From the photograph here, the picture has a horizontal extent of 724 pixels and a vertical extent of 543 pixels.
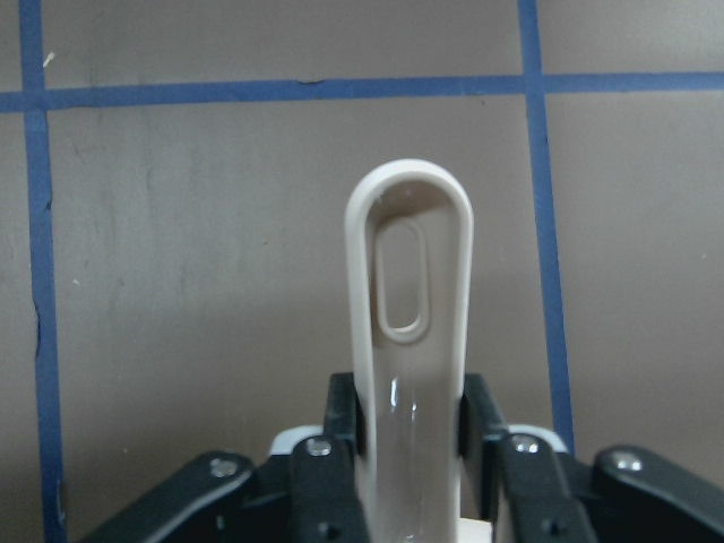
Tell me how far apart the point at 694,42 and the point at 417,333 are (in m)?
0.236

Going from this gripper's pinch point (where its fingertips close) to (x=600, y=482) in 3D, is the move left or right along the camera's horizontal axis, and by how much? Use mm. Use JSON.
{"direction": "right", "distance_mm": 33}

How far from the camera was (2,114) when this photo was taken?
24.4cm

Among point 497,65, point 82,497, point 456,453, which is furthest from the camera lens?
point 497,65

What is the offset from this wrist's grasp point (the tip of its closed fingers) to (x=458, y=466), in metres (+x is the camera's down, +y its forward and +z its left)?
(0.021, 0.002, -0.015)

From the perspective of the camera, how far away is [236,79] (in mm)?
253

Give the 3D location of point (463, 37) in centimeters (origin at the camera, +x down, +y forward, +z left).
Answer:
(-11.6, 26.3, -4.6)

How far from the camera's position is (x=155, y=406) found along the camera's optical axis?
0.242 m

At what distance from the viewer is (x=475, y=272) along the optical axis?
25.6 centimetres

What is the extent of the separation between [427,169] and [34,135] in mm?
204

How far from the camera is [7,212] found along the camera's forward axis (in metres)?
0.241

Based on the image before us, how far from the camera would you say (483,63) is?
263 millimetres

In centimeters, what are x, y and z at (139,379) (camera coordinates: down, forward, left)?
(5.0, 24.2, 10.6)

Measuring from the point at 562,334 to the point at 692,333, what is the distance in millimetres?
67

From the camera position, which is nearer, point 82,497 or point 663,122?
point 82,497

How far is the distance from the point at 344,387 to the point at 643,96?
0.741ft

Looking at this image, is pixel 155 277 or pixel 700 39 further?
pixel 700 39

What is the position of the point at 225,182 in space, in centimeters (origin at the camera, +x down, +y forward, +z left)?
(-4.1, 25.0, 6.9)

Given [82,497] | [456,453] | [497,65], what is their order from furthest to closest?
[497,65] → [82,497] → [456,453]

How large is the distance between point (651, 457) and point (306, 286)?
172mm

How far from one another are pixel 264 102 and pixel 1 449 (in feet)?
0.650

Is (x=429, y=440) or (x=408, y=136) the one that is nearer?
(x=429, y=440)

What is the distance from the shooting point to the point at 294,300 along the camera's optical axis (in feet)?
0.817

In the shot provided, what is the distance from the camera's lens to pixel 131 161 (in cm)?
24.7

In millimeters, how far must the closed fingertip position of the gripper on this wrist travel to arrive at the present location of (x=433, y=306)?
30

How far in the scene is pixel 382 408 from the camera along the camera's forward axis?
161 mm

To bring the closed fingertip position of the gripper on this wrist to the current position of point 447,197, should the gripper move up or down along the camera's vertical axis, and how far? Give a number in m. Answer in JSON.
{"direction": "up", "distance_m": 0.058}
